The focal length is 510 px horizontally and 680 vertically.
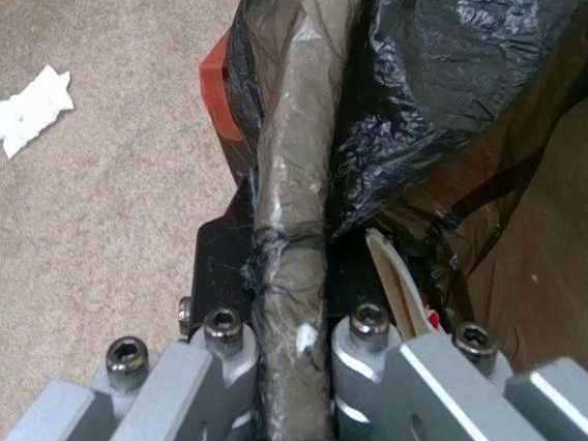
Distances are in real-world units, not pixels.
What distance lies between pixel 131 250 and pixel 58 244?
0.347ft

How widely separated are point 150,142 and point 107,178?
76 mm

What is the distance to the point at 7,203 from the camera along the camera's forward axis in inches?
27.07

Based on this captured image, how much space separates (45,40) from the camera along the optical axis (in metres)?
0.86

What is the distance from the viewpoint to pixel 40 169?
0.71m

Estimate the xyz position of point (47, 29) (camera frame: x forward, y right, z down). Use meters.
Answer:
(0.872, -0.459, -0.265)

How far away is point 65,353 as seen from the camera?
1.912 feet

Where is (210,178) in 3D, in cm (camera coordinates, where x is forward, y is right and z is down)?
(70.1, -11.8, -4.4)

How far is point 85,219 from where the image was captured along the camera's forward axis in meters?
0.67

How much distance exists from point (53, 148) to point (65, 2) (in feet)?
0.98

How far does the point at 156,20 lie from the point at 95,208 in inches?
12.72

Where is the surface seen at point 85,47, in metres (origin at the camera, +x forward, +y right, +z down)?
(0.842, -0.370, -0.230)

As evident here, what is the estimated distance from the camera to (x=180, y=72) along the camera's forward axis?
0.80 metres

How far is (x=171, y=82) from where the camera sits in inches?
31.28

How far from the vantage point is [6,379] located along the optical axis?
1.867ft

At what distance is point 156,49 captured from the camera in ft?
2.73

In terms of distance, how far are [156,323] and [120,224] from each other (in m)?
0.13
